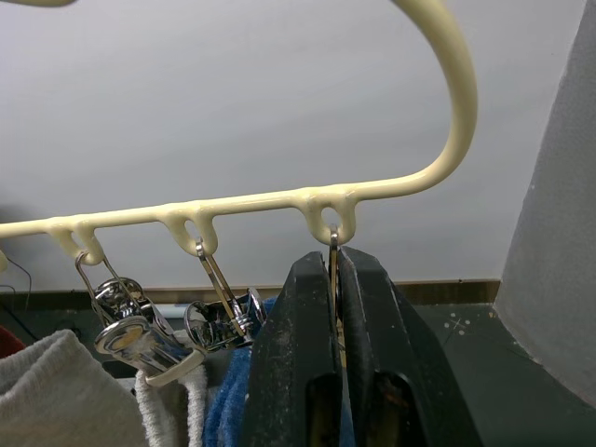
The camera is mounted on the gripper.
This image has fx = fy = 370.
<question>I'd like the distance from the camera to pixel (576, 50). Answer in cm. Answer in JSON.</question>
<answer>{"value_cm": 62.9}</answer>
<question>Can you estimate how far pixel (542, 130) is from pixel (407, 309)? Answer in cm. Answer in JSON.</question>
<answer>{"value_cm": 86.4}</answer>
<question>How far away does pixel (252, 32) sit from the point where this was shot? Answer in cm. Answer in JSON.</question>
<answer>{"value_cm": 67.8}</answer>
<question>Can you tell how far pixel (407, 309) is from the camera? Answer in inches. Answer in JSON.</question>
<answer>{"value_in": 2.9}</answer>
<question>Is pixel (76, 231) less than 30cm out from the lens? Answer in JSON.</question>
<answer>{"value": true}</answer>
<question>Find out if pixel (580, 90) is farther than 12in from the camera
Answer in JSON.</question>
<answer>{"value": true}</answer>
